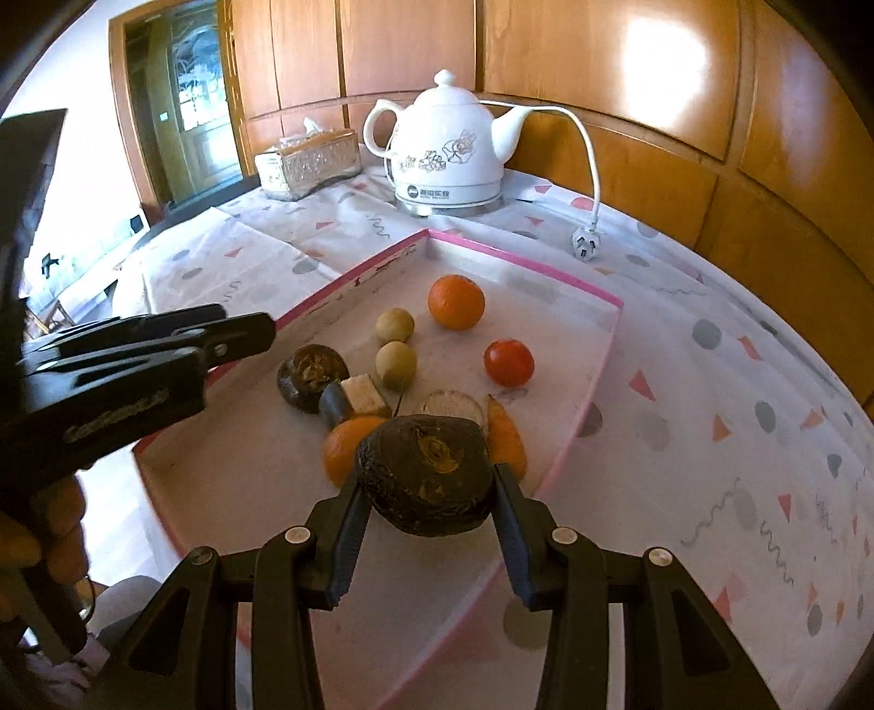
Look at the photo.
Could you tell me whether the red tomato located at (508, 362) would fit into a gap 5 centimetres wide?
yes
How far is the pink-rimmed tray located at (518, 263) from where the picture was taken? Roughly is fine. Write numbers in words.
twenty-six centimetres
Please report the distance between the lens and the dark brown fruit located at (311, 376). Roughly is fine. Write numbers in words.
eighteen centimetres
